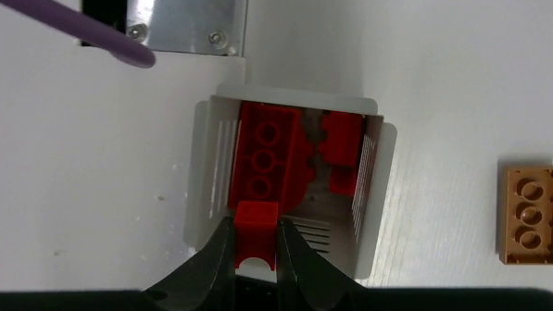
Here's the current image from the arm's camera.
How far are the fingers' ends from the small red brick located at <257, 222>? 0.5 in
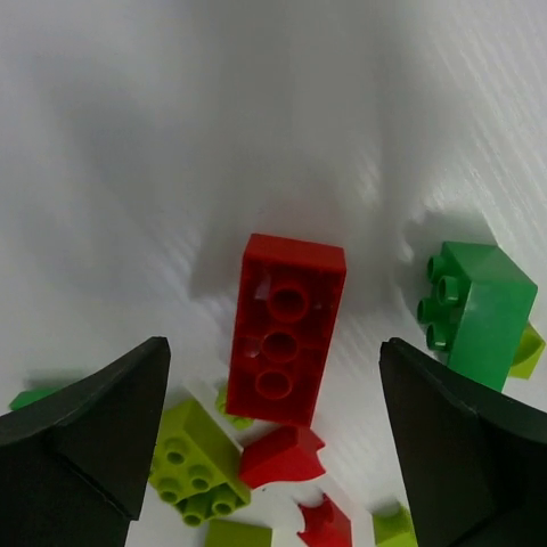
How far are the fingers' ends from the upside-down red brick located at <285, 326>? 0.3 in
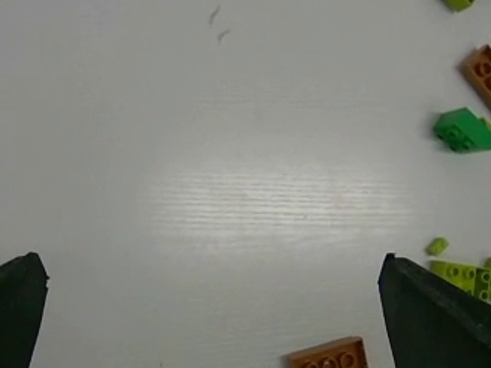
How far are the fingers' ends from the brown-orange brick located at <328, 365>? 13.9 in
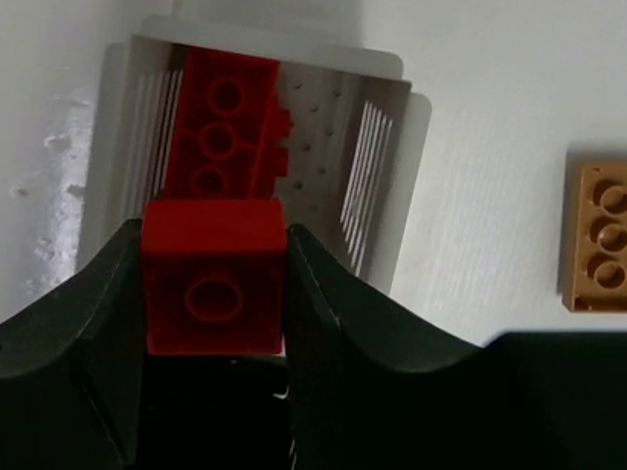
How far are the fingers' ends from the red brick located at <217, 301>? 0.8 in
